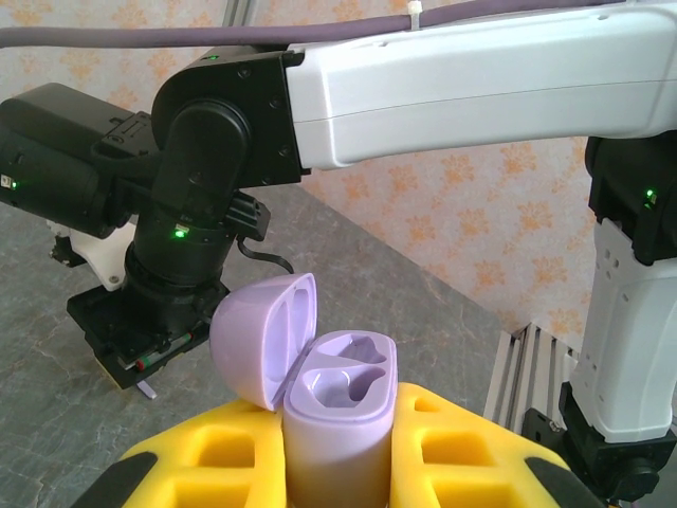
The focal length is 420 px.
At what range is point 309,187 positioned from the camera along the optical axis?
0.827 m

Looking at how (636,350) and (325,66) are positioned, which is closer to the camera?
(325,66)

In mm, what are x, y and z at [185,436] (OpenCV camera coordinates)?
(-24, 29, 67)

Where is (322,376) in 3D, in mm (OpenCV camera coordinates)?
(-2, 24, 84)

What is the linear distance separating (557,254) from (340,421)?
2.264ft

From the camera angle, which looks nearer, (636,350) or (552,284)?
(636,350)

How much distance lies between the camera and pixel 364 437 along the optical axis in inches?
2.69

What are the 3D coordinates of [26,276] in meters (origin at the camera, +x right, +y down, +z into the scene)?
(-0.294, 0.021, 0.395)

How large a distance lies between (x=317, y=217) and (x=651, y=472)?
52.5 centimetres

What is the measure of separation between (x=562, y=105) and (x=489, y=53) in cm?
4.3

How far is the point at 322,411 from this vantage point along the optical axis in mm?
70

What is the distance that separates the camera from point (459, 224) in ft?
2.342

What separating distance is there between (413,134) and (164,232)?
0.463ft

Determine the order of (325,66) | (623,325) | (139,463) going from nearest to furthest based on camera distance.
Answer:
(139,463)
(325,66)
(623,325)

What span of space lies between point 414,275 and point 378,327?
169 millimetres

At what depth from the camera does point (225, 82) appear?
0.178 metres

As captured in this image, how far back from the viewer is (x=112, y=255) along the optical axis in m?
0.298

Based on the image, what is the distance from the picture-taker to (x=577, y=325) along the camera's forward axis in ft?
2.237

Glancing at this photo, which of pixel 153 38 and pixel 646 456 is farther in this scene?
pixel 646 456

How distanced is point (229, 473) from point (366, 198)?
2.415 feet

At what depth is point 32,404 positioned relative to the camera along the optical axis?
312 millimetres

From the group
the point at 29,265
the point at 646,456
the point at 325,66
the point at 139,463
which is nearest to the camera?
the point at 139,463

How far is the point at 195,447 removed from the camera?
66 mm
